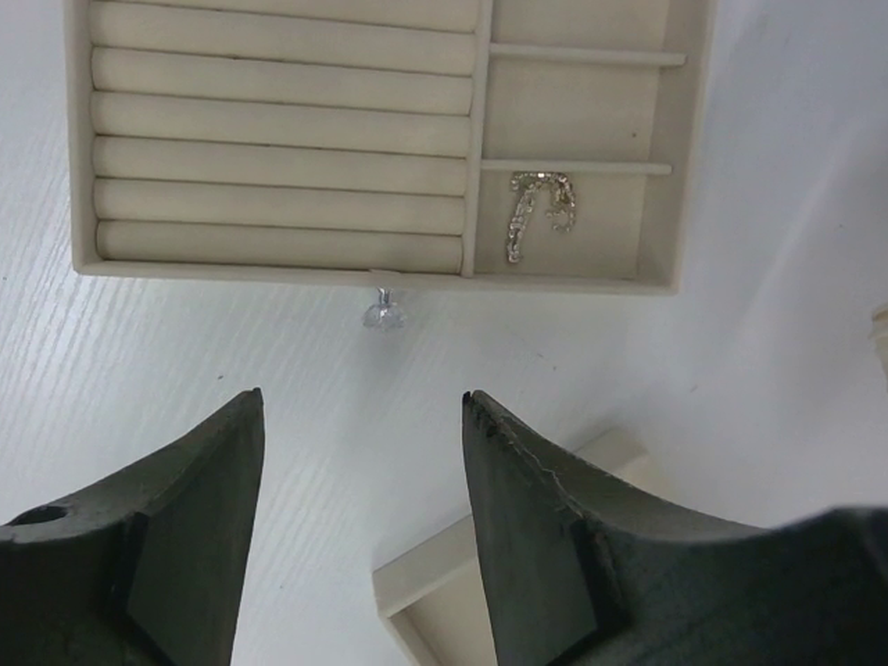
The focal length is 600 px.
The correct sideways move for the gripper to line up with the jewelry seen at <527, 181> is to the right.
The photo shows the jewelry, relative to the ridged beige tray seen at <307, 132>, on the right.
